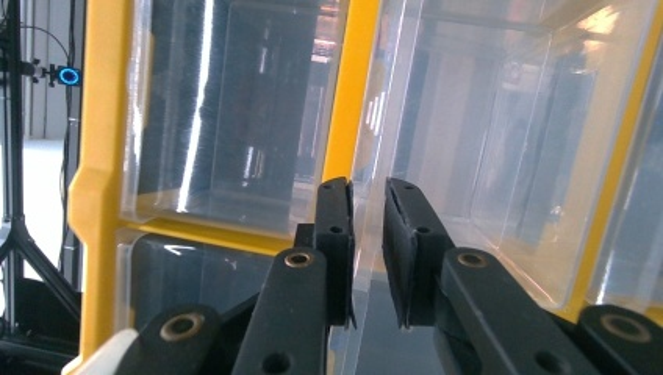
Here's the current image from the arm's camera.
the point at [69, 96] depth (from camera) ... 50.8 inches.
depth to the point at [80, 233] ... 5.3 inches.
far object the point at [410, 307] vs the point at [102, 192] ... The point at [102, 192].
